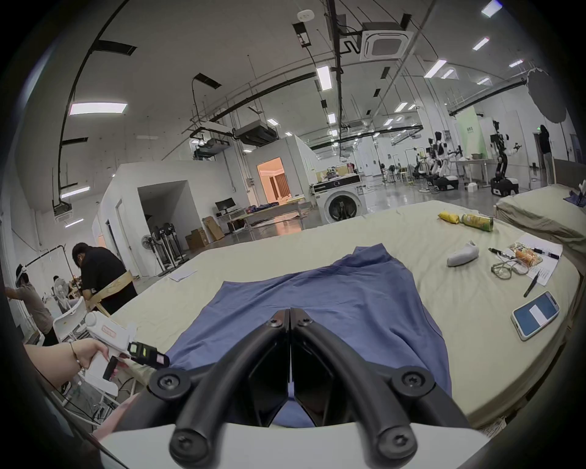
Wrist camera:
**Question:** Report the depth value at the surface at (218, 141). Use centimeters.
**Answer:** It's about 556 cm away.

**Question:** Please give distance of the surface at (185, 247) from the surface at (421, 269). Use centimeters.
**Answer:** They're about 702 cm apart.

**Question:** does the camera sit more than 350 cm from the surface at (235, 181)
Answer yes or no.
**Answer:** yes

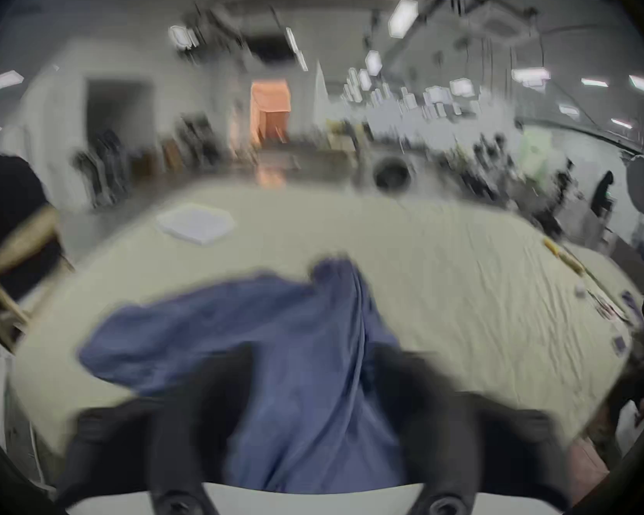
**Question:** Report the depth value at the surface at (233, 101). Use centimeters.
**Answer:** It's about 485 cm away.

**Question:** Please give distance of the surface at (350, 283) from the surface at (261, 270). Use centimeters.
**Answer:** They're about 17 cm apart.

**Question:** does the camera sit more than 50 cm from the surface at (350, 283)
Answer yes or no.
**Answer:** no

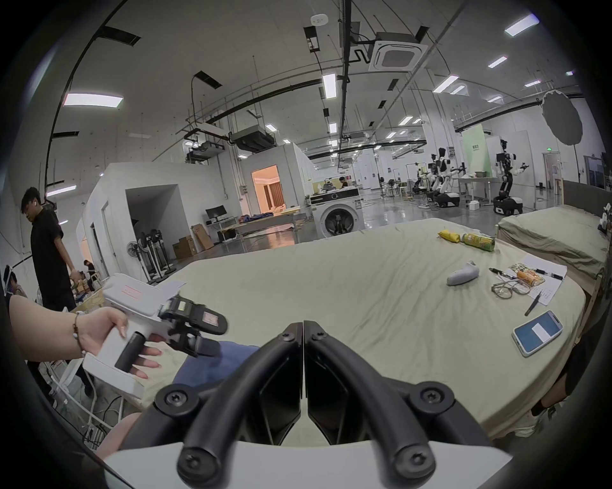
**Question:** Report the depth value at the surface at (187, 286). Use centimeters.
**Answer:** It's about 84 cm away.

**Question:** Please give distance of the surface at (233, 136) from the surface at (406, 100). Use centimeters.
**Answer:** They're about 718 cm apart.

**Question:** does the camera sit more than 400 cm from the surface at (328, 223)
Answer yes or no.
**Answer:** no

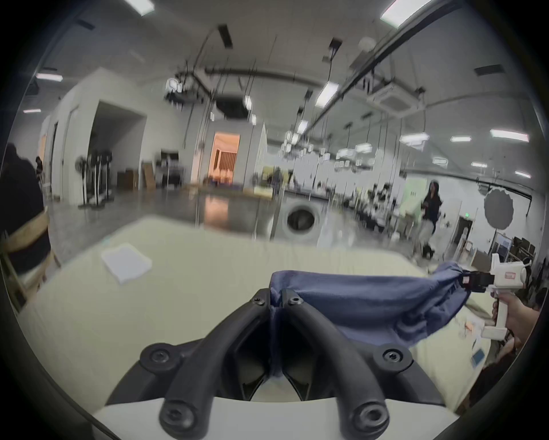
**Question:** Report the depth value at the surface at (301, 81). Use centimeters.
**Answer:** It's about 330 cm away.

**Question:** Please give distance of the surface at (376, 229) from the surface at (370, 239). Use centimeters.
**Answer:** They're about 116 cm apart.

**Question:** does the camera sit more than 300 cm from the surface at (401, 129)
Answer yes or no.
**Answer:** yes

